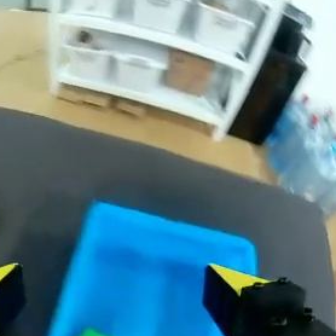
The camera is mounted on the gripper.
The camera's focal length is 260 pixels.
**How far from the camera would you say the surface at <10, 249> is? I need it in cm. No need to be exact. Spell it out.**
Twenty-three centimetres.

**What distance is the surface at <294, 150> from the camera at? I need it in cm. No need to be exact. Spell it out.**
One hundred forty-four centimetres.

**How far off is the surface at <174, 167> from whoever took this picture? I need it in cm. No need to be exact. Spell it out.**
Thirty-nine centimetres.

